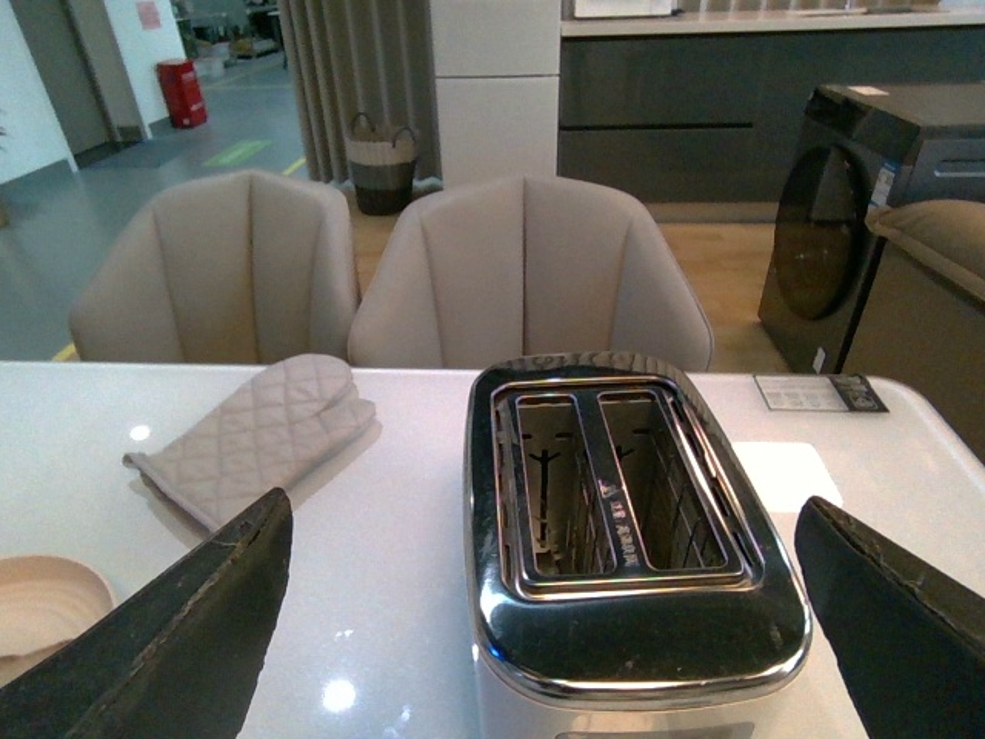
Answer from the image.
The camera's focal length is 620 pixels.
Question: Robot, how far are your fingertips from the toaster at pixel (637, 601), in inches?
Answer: 7.7

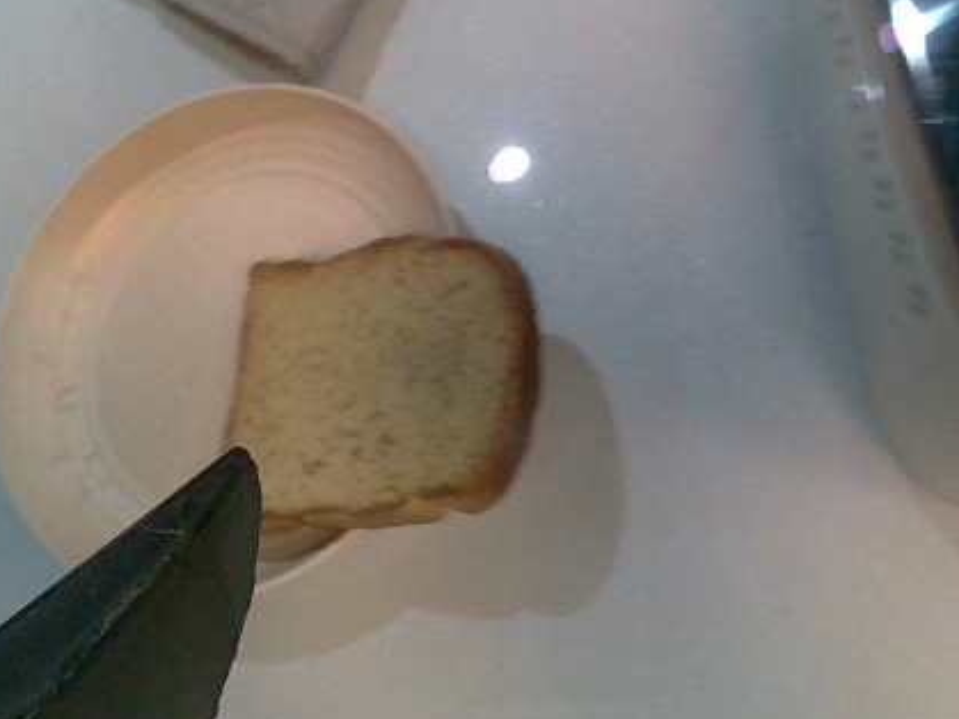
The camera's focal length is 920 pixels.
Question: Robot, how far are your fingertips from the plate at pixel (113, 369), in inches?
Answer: 14.9

